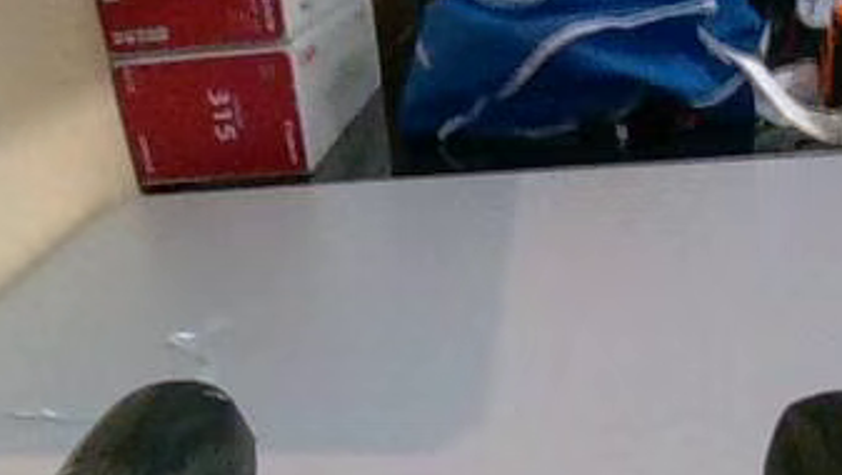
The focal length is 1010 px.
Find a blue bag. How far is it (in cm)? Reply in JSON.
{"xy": [553, 46], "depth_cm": 75.1}
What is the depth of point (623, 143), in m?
0.820
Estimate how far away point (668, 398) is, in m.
0.422
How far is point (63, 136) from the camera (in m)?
0.721
